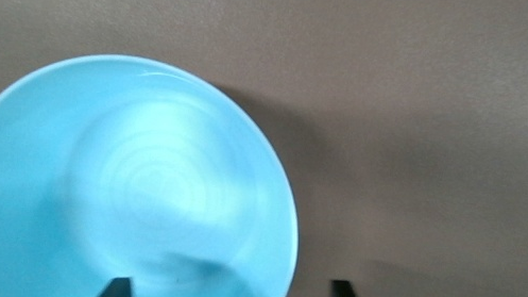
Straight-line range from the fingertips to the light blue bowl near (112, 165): 3 inches.
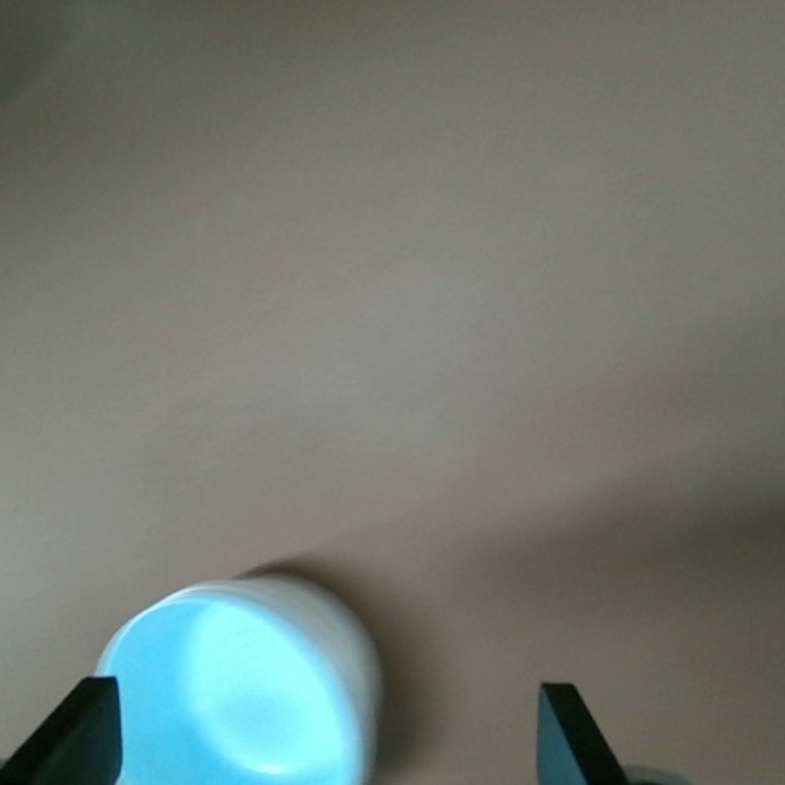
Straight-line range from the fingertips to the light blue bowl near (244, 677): 7 inches.
